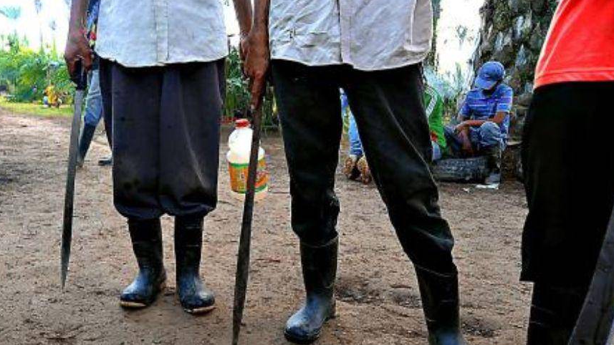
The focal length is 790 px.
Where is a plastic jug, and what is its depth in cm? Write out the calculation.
Position in the image: (243, 162)
Opposite edges: (236, 120), (255, 200)
Size in pixels = √((255 − 236)² + (200 − 120)²) = 82 px
Actual size ≈ 25.0 cm
Depth = focal length × actual size / size in pixels = 790 × 25.0 / 82 = 240.9 cm
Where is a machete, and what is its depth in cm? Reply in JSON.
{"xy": [602, 295], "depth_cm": 116.6}
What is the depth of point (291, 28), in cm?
166.8
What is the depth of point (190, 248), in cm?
208.8
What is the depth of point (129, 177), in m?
1.977
